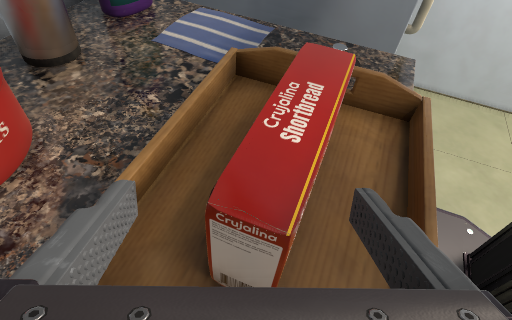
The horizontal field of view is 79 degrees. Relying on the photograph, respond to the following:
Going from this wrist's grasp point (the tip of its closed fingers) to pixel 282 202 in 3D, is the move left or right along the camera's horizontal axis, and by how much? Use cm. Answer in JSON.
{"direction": "right", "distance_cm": 2.0}

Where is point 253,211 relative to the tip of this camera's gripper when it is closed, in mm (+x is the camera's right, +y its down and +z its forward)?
(3, 7, 9)

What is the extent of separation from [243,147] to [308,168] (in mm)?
44

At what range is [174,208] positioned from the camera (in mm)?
295

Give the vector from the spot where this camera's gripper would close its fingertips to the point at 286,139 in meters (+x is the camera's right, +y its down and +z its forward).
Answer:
(0.025, -0.035, 0.049)

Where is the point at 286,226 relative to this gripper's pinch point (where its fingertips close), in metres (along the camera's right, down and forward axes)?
(0.021, 0.014, 0.004)

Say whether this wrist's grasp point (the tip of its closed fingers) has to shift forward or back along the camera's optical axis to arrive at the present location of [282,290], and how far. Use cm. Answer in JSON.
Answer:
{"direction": "back", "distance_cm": 8.9}

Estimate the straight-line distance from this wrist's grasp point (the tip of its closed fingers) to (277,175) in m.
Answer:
0.034

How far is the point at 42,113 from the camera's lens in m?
0.381

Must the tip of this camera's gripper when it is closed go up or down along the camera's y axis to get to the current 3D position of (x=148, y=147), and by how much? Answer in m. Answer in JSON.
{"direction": "up", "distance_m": 0.033}

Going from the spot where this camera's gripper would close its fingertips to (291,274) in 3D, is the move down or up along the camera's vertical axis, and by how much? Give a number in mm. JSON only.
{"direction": "down", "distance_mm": 74}

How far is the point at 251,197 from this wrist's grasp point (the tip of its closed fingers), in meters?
0.015

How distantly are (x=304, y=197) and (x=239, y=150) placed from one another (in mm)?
52

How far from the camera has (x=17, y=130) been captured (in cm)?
32.0

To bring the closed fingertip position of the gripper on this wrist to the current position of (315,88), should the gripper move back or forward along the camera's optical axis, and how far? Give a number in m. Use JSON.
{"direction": "forward", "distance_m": 0.092}

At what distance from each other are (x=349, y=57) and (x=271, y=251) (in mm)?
203

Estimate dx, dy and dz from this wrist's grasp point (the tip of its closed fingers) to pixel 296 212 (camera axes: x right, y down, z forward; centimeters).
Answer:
(2.7, 0.8, 1.0)

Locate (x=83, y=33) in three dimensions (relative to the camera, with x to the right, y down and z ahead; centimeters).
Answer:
(-28.5, -20.9, 51.7)

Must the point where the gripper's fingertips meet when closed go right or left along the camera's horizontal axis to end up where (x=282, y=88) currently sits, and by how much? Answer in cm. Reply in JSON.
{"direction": "right", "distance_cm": 2.6}

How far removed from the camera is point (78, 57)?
0.468m
